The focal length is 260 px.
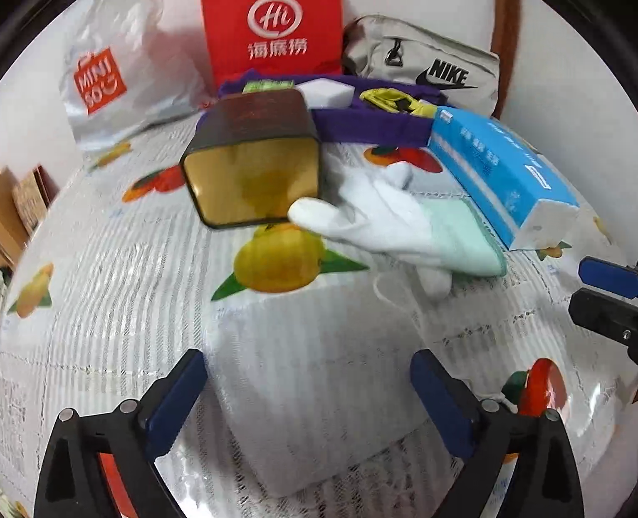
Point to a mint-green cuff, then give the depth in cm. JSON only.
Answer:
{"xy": [465, 237], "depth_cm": 14.2}

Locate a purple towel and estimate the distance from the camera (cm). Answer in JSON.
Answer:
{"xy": [368, 121], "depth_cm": 23.0}

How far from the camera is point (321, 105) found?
24.4 centimetres

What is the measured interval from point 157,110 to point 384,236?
0.388m

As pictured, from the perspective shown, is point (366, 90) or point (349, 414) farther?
point (366, 90)

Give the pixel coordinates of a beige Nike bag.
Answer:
(430, 67)

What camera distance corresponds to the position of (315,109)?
21.9 centimetres

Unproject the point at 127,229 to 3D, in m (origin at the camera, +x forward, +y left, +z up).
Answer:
(0.166, 0.156, 0.028)

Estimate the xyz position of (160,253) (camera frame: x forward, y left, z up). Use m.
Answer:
(0.150, 0.107, 0.006)

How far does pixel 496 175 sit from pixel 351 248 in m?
0.135

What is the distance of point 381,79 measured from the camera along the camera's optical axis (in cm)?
37.0

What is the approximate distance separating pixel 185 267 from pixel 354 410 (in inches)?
4.92

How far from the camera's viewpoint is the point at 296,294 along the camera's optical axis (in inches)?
5.20

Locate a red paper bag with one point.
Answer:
(272, 34)

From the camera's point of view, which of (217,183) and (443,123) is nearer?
(217,183)

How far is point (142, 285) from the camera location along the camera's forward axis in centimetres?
13.3

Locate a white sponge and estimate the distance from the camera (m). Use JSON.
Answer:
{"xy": [326, 90], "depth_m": 0.251}

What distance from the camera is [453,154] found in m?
0.211

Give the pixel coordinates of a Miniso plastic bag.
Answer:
(102, 84)

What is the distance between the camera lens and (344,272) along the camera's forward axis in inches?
5.60

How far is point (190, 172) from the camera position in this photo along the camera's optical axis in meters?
0.127

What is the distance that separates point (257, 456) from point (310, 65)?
19.73 inches

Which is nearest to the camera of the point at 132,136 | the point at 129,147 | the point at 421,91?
the point at 129,147
